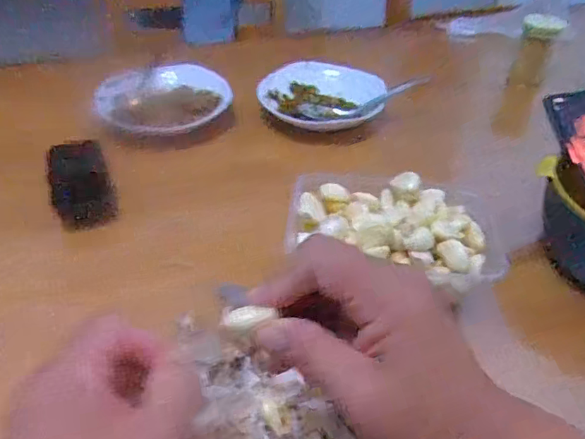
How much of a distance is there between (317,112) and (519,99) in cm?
31.3

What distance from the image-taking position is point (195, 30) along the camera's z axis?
3.833 feet

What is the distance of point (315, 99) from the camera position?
63.3cm

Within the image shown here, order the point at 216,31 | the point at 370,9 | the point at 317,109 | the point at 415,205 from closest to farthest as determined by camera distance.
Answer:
the point at 415,205
the point at 317,109
the point at 370,9
the point at 216,31

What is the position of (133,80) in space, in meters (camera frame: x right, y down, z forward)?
(-0.198, -0.173, 0.633)

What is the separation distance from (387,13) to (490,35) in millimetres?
312

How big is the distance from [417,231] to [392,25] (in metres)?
0.779

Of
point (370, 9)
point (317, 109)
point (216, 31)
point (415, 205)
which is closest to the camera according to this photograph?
point (415, 205)

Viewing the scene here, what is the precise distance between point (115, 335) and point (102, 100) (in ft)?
1.423

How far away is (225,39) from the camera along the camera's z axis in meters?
1.187

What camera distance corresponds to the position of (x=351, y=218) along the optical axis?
0.412 m

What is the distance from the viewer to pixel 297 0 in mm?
1120

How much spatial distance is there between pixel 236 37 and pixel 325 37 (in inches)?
8.44

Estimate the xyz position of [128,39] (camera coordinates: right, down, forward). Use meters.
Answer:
(-0.367, -0.402, 1.135)

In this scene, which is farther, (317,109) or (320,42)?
(320,42)

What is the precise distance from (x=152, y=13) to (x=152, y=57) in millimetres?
93

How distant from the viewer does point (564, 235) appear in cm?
44.9

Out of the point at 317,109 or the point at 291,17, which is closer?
the point at 317,109

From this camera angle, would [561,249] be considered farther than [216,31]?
No

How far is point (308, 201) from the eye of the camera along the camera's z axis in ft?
1.353

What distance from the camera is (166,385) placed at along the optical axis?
22.5 cm

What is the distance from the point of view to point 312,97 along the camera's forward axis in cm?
63.8

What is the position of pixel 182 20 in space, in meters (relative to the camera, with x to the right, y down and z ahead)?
(-0.249, -0.450, 1.150)
